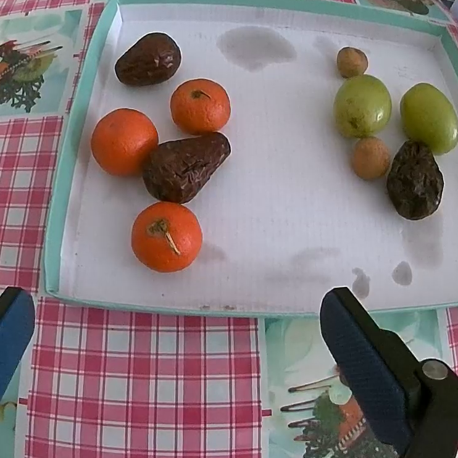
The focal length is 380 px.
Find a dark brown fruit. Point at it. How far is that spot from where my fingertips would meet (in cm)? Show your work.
Where the fingertips would meet: pixel (177, 291), depth ≈ 12.9 cm
Dark brown fruit: pixel (178, 168), depth ≈ 19.9 cm
Ahead = object depth − fingertip depth = 19.9 − 12.9 = 7.0 cm
Right of the fingertips ≈ 0.1 cm
Down from the fingertips ≈ -4.6 cm
Total distance = √(ahead² + right² + down²) = √(7.0² + 0.1² + (-4.6)²) = 8.4 cm
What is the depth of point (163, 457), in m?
0.156
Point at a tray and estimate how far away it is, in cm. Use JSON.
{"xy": [291, 226], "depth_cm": 21.2}
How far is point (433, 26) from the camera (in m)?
0.254
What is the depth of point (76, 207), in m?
0.218
